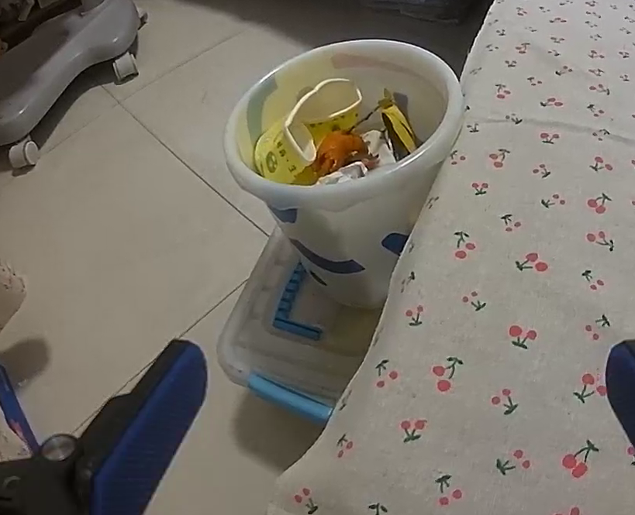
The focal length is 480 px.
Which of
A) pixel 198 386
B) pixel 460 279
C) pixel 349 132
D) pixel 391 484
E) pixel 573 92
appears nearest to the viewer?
pixel 198 386

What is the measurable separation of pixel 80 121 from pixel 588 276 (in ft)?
3.408

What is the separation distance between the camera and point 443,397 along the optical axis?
20.8 centimetres

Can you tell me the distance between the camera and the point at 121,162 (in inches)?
32.90

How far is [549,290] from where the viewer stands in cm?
22.6

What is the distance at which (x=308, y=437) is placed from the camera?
20.20 inches

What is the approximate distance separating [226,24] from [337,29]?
1.003 feet

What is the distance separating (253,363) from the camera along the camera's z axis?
0.442 metres

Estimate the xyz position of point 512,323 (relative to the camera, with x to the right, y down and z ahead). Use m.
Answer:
(0.095, 0.034, 0.221)

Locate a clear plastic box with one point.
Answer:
(285, 345)

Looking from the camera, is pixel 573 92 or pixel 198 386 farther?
pixel 573 92

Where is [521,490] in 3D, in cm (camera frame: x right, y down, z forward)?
(8.1, 10.2, 17.2)

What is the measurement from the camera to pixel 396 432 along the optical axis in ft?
0.672

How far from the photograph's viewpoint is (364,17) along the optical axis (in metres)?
1.044

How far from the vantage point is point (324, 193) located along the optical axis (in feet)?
0.983

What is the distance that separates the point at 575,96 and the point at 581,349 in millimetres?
218

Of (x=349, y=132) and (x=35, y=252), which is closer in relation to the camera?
(x=349, y=132)

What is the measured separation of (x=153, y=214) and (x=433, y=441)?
65.2 centimetres

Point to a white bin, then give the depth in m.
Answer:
[345, 159], 0.366 m
